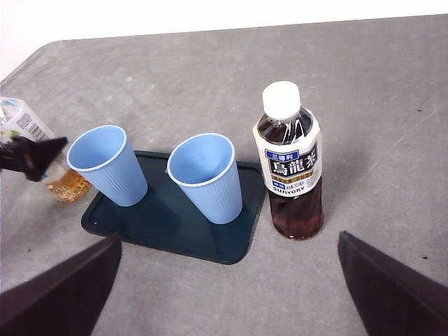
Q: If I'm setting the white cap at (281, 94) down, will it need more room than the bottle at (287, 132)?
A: no
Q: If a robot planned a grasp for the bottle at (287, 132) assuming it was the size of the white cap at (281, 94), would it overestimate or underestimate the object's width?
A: underestimate
